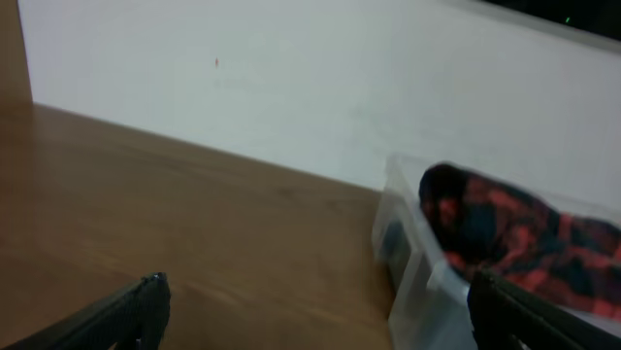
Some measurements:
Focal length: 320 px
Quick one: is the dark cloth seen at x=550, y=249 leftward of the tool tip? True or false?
False.

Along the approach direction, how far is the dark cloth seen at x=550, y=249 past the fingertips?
135 mm.

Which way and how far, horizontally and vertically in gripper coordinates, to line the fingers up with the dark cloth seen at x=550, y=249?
Right 197 mm; down 96 mm.

